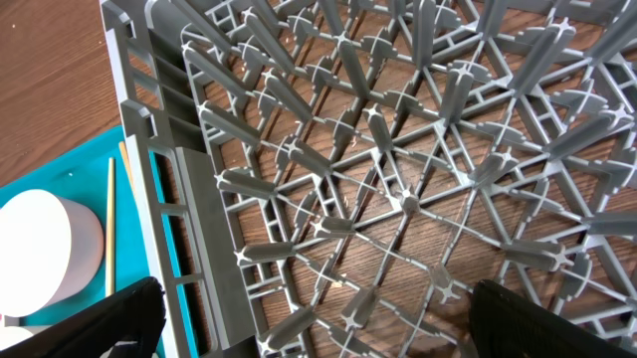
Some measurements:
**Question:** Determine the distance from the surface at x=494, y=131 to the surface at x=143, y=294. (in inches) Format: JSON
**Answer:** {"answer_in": 9.1}

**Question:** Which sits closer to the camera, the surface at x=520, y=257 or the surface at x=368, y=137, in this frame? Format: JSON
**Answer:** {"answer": "surface at x=520, y=257"}

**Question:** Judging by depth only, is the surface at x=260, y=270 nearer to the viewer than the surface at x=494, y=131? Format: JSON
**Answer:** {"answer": false}

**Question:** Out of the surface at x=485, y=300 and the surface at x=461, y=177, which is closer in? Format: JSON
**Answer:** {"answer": "surface at x=485, y=300"}

